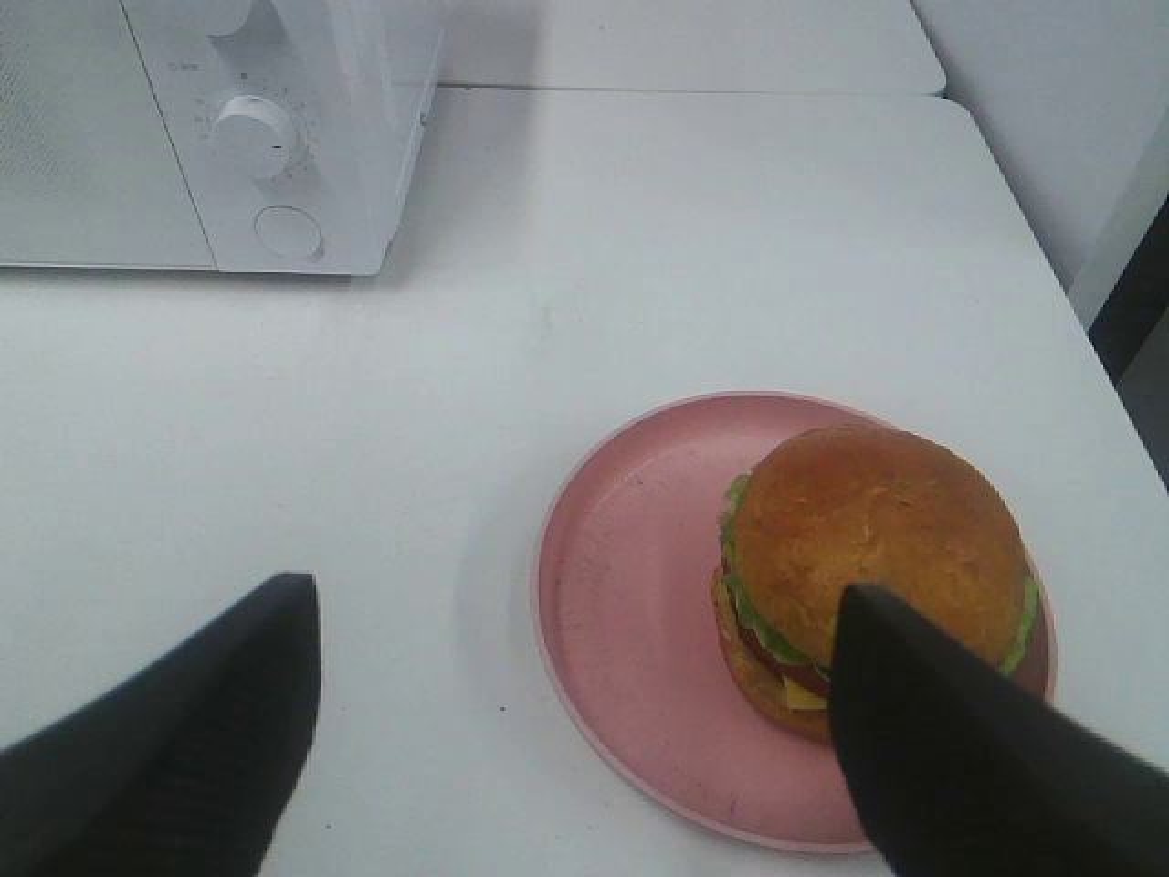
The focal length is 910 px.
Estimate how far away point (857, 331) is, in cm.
51.7
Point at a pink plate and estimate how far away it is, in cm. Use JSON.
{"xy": [623, 603], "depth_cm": 38.9}
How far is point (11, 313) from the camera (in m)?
0.522
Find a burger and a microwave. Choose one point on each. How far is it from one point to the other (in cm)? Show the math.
Burger: at (877, 565), depth ≈ 28.1 cm
Microwave: at (221, 128), depth ≈ 43.7 cm
Gap in the image plane ≈ 31.8 cm
Depth gap = 43.7 − 28.1 = 15.6 cm
Total distance = √(gap in the image plane² + depth gap²) = √(31.8² + 15.6²) = 35.4 cm
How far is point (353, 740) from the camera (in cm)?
35.7
